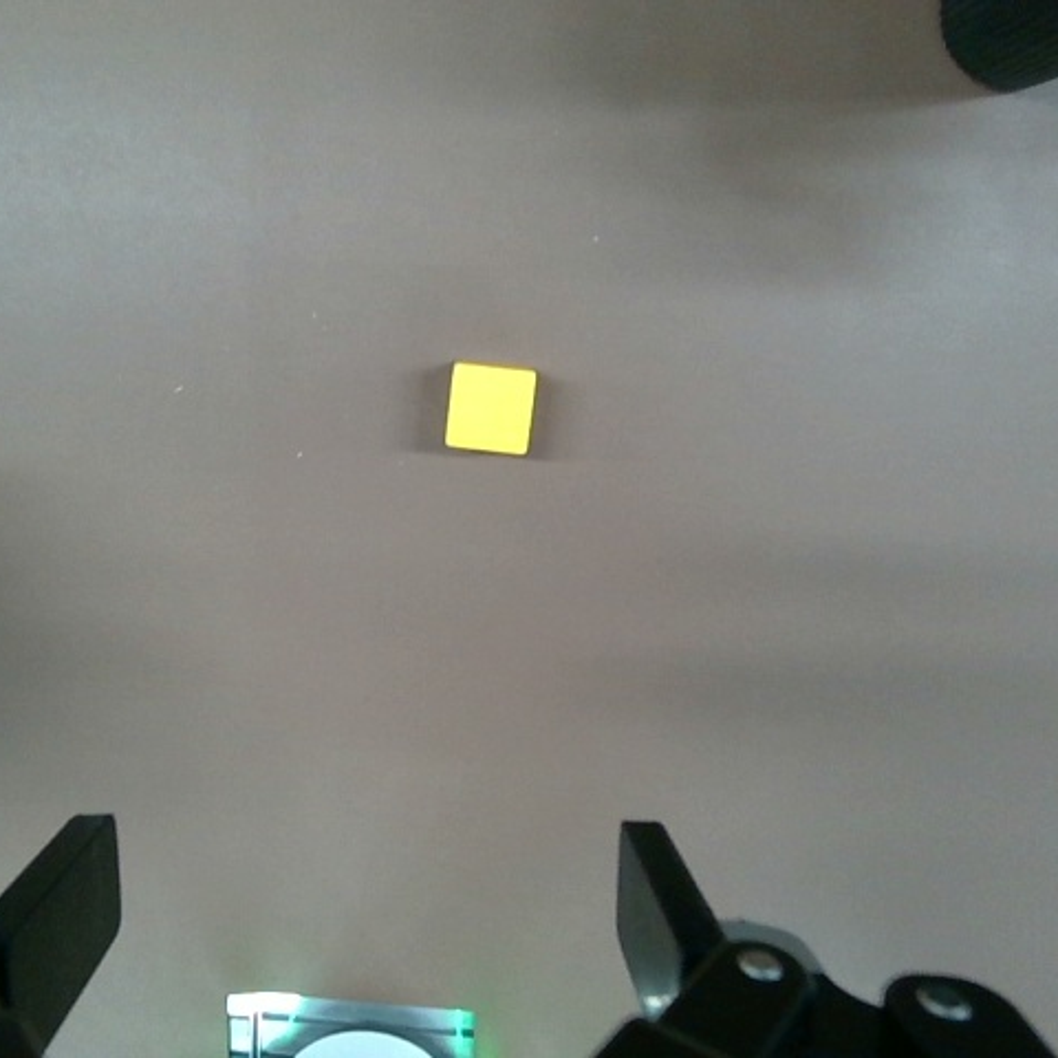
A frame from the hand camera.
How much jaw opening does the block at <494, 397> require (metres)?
0.051

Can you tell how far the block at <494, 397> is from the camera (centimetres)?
51.3

